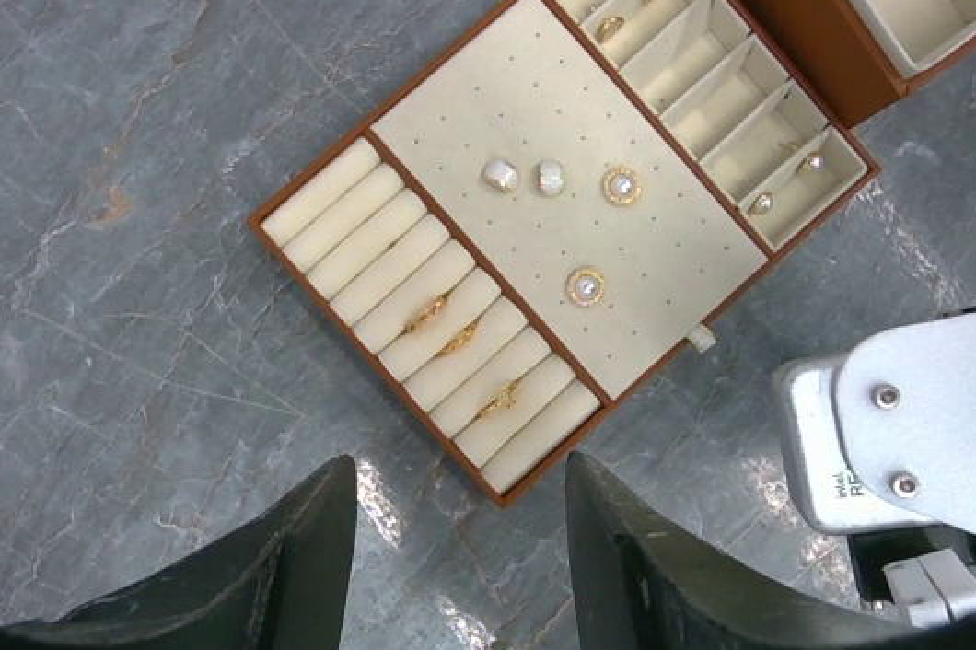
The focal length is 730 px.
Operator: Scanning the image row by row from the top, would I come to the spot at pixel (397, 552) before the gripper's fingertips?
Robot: No
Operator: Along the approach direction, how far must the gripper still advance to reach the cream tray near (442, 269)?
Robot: 14.0 centimeters
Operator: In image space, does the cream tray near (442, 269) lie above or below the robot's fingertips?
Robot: Above
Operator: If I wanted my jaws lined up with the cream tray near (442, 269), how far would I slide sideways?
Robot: Left: 0.8 centimeters
